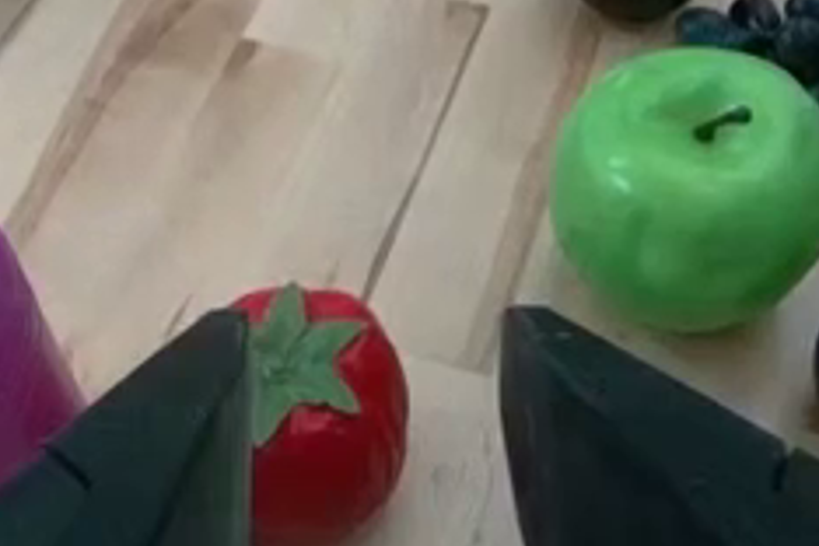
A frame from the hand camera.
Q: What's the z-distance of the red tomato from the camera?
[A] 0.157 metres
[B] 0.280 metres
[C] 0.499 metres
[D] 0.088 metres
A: B
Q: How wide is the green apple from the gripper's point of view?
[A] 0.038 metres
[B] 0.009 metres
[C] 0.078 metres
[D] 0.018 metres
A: C
